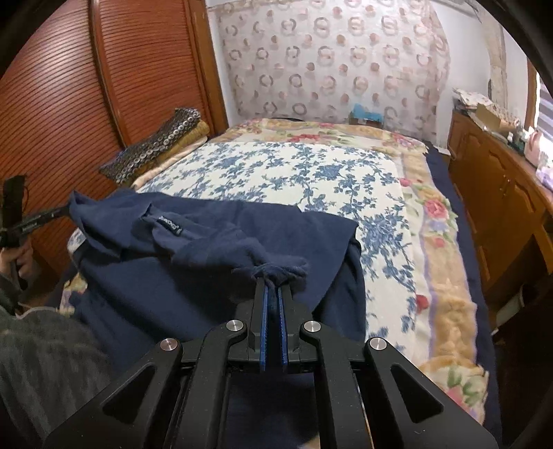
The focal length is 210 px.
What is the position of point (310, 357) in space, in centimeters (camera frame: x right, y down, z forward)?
(1.4, 4.4, 6.3)

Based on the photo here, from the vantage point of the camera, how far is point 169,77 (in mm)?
949

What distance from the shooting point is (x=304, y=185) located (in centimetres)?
36.6

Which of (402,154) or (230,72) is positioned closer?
(402,154)

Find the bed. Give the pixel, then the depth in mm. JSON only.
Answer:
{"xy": [311, 165], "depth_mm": 412}

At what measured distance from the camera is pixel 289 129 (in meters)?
1.380

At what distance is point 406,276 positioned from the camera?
0.206 metres

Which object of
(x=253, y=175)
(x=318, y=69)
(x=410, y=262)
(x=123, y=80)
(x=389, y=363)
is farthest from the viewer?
(x=318, y=69)

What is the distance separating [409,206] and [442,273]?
1.008 feet

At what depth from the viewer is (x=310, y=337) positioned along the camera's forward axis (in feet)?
0.228

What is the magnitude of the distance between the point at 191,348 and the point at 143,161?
52.3 cm

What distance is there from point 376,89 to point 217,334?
224.4 cm

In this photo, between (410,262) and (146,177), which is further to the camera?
(146,177)

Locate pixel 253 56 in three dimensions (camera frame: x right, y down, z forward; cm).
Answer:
(-17.6, -182.3, 170.7)

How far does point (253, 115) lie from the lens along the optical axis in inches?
88.23

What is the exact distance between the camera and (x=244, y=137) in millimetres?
1308

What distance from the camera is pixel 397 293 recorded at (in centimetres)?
19.5

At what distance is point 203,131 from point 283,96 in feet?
5.921
